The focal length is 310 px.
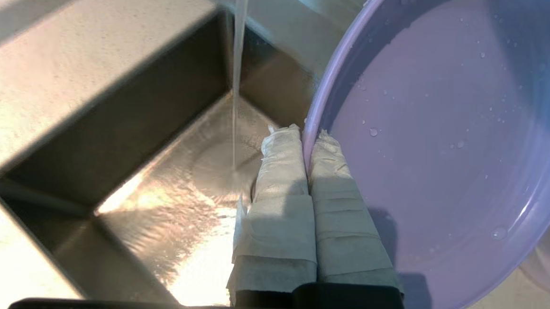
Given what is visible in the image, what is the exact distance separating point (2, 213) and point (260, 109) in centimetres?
45.9

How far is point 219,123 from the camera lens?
65.9 centimetres

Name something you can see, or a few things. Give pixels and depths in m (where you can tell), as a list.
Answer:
- lavender plate (442, 139)
- sink (158, 186): 0.602 m

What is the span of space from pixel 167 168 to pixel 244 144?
164mm

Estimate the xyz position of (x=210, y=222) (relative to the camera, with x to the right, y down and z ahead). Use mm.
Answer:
(-123, 131, 583)

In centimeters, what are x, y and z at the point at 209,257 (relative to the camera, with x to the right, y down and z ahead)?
(-11.9, 18.9, 55.8)

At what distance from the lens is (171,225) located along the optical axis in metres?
0.576

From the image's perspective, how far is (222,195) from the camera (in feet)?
1.983

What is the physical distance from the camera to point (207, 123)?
0.657 m

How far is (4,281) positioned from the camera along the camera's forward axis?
0.321 meters

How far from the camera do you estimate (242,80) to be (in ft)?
2.104

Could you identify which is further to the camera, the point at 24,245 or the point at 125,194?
the point at 125,194

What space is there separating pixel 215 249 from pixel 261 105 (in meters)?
0.308

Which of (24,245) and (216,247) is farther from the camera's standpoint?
(216,247)

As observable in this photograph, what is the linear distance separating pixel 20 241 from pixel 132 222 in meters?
0.240

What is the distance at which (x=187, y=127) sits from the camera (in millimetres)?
645

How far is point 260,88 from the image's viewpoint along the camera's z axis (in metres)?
0.616
